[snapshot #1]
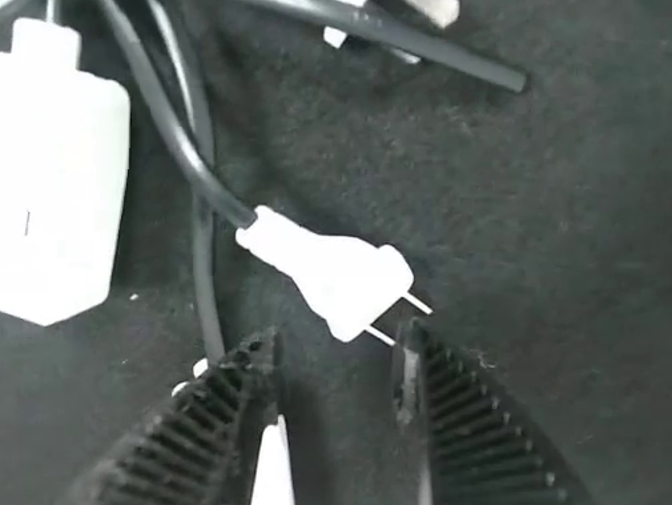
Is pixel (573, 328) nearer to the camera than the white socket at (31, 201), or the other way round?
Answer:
The white socket at (31, 201).
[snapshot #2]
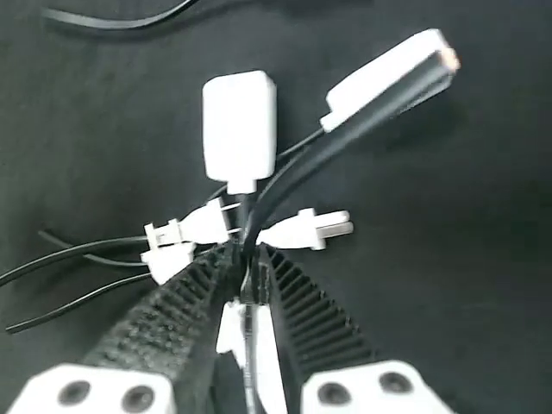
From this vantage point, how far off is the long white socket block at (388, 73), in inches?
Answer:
About 6.8 in.
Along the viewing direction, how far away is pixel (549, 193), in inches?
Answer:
About 7.1 in.
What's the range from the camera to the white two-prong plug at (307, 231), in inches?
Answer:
About 7.4 in.
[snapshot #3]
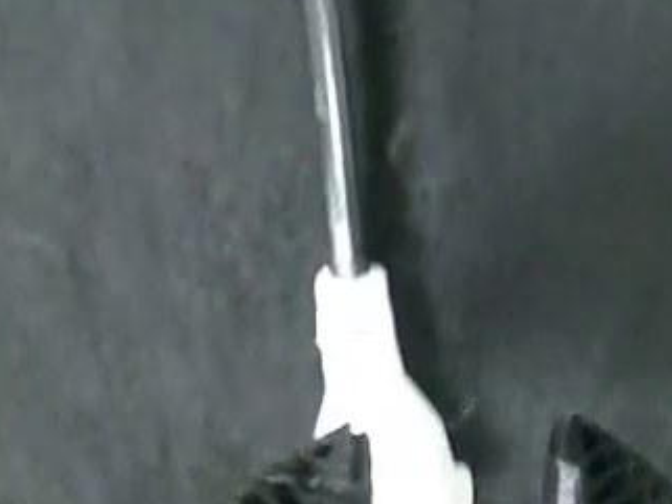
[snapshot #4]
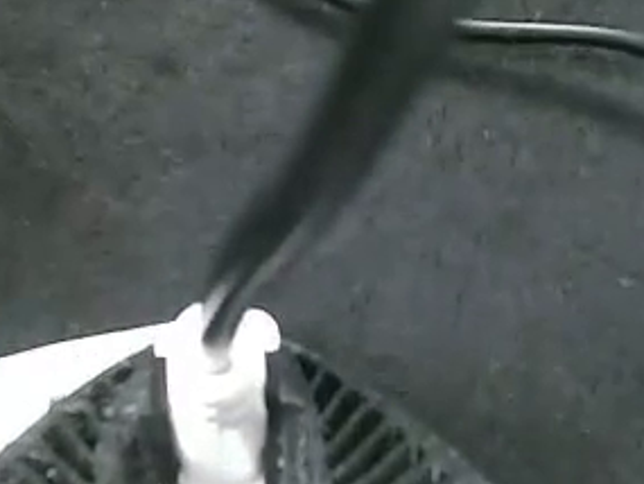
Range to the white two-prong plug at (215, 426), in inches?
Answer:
About 4.8 in.
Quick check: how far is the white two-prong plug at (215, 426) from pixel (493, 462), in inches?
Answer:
About 2.3 in.
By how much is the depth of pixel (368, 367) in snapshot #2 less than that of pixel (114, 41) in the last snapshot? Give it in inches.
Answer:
3.8 in.
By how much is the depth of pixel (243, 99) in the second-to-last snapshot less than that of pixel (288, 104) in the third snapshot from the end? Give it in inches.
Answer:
3.1 in.
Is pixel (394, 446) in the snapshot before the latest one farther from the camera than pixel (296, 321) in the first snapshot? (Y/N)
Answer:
N.
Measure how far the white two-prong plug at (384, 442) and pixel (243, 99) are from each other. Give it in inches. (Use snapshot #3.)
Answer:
About 1.9 in.
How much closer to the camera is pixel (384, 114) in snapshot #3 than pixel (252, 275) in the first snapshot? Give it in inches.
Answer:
0.9 in.
